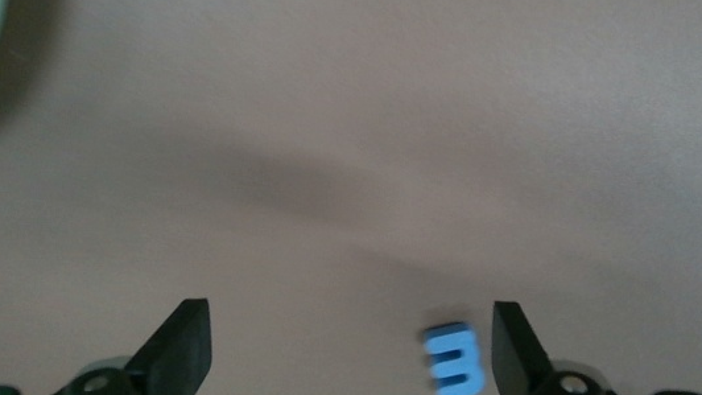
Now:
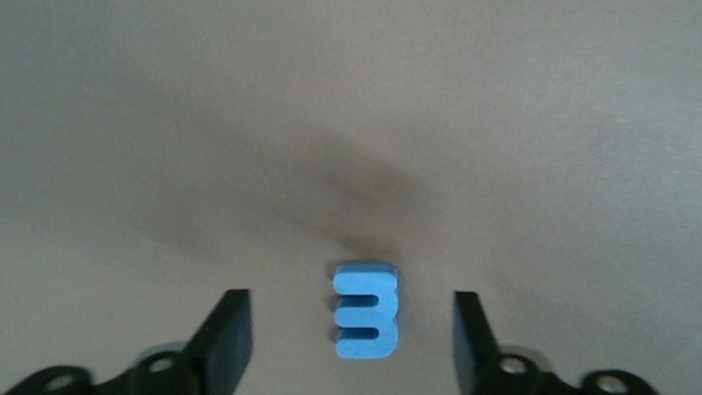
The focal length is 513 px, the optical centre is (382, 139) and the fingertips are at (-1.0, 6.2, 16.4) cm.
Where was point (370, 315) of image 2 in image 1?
[458, 364]
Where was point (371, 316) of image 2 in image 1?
[460, 365]
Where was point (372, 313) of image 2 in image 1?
[460, 363]
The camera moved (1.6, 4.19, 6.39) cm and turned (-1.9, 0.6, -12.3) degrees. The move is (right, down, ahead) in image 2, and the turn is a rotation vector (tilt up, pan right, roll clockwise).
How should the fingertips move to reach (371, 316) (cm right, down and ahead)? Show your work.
Match in image 1: (460, 365)
Lens distortion: small
With the camera's turn undone = (460, 365) rotated by (1.9, -0.6, 12.3) degrees = (406, 355)
Disparity in y = 355 - 316 = 39 px
Pixels from centre = 355 - 139 = 216 px
Depth = (focal length * move down - pixels from centre * move ahead) / disparity = (513 * 4.19 - 216 * 6.39) / 39 = (2149.47 - 1380.24) / 39 = 769.23 / 39 = 19.7 cm
Right of the camera = (x - centre x) * depth / focal length = (371 - 382) * 19.7 / 513 = -0.4 cm
Down from the camera = (y - centre y) * depth / focal length = (316 - 139) * 19.7 / 513 = 6.8 cm
Offset = (right, down, depth) - fingertips = (-0.4, 6.8, 19.7) - (-1.0, 6.2, 16.4) = (0.6, 0.6, 3.3) cm
Between the fingers? no
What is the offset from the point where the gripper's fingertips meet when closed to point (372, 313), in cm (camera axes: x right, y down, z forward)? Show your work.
Match in image 1: (460, 363)
Lens distortion: small
With the camera's turn undone = (460, 363) rotated by (1.9, -0.6, 12.3) degrees = (407, 354)
Disparity in y = 354 - 313 = 41 px
Pixels from centre = 354 - 139 = 215 px
Depth = (focal length * move down - pixels from centre * move ahead) / disparity = (513 * 4.19 - 215 * 6.39) / 41 = (2149.47 - 1373.85) / 41 = 775.62 / 41 = 18.9 cm
Right of the camera = (x - centre x) * depth / focal length = (372 - 382) * 18.9 / 513 = -0.4 cm
Down from the camera = (y - centre y) * depth / focal length = (313 - 139) * 18.9 / 513 = 6.4 cm
Offset = (right, down, depth) - fingertips = (-0.4, 6.4, 18.9) - (-1.0, 6.2, 16.4) = (0.6, 0.2, 2.5) cm
Between the fingers? no
